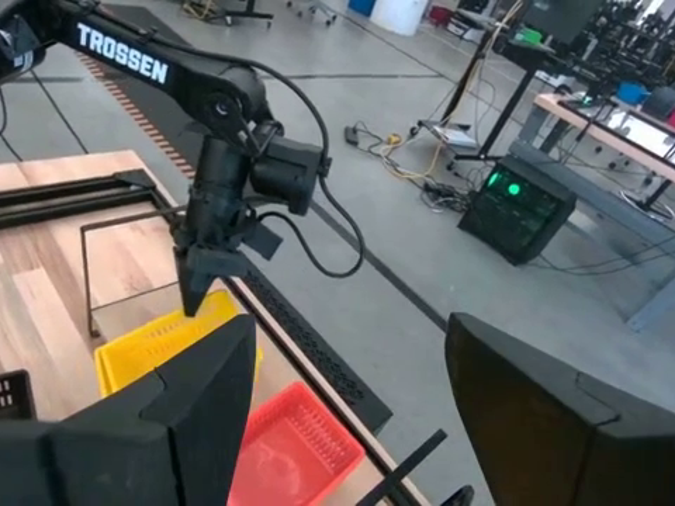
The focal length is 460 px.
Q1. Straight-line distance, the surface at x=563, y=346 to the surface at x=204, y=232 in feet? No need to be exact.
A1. approx. 8 feet

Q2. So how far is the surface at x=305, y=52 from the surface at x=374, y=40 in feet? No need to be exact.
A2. approx. 5 feet

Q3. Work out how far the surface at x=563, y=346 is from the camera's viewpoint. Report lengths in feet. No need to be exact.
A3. approx. 8 feet

